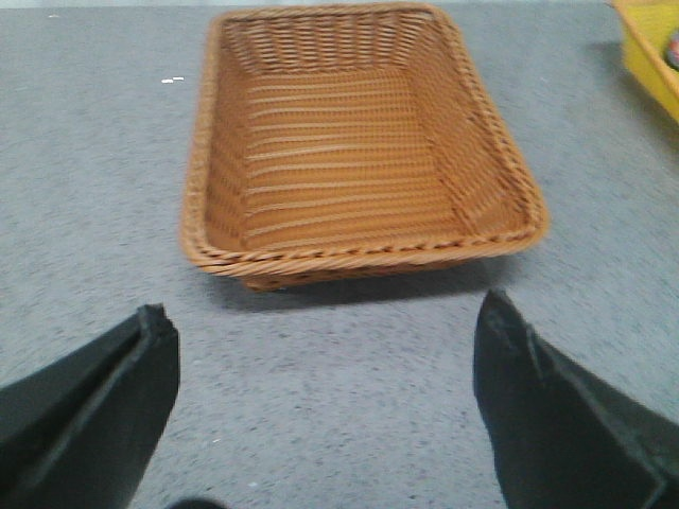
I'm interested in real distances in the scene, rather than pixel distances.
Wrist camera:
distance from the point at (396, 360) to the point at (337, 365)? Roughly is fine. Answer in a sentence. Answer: The distance of the point at (396, 360) from the point at (337, 365) is about 39mm.
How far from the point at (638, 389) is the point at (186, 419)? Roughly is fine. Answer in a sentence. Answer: Between the point at (186, 419) and the point at (638, 389), the distance is 283mm.
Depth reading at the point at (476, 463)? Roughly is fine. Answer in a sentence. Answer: The camera is separated from the point at (476, 463) by 301mm.
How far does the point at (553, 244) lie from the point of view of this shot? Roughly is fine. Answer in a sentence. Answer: The point at (553, 244) is at a depth of 414mm.
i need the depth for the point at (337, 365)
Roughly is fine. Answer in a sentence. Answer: The depth at the point at (337, 365) is 340mm.
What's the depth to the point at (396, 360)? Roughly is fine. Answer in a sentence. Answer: Relative to the camera, the point at (396, 360) sits at a depth of 343mm.
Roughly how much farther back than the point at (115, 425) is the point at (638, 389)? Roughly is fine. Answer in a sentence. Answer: With the point at (115, 425) set to zero depth, the point at (638, 389) sits at 252mm.
